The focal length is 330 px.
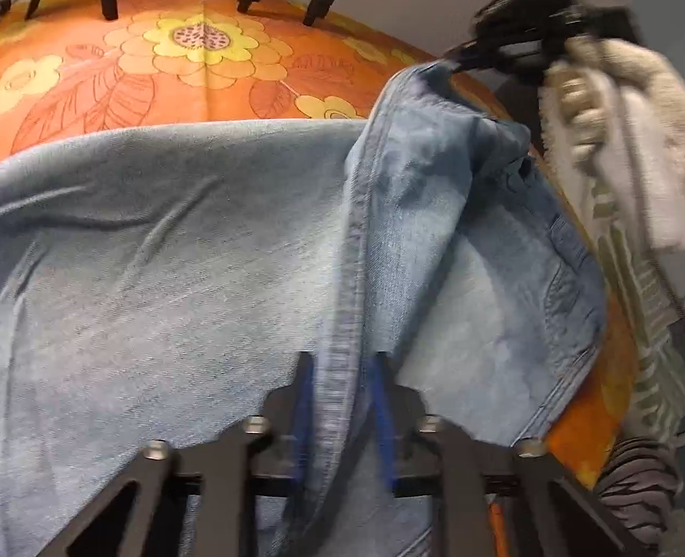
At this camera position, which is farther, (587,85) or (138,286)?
(587,85)

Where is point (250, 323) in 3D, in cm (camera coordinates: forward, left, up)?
(12.4, 3.6, -1.8)

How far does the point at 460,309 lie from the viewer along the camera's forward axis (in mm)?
181

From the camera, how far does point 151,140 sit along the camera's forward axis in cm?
12.0

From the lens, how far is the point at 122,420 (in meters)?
0.084

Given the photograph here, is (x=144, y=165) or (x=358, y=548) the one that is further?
(x=144, y=165)

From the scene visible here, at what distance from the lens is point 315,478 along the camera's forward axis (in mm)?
99

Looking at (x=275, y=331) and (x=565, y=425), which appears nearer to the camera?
(x=275, y=331)

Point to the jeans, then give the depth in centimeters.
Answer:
(135, 264), 11.0 centimeters

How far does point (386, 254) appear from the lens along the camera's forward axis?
0.502 feet

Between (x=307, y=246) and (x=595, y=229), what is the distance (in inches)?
23.15

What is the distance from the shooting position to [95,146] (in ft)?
0.339

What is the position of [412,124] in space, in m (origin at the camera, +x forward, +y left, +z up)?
(0.185, -0.043, 0.095)

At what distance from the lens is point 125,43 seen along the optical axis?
0.160m

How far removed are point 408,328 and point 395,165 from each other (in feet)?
0.292

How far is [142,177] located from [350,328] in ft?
0.362

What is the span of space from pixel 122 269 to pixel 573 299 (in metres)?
0.313

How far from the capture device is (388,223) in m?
0.161
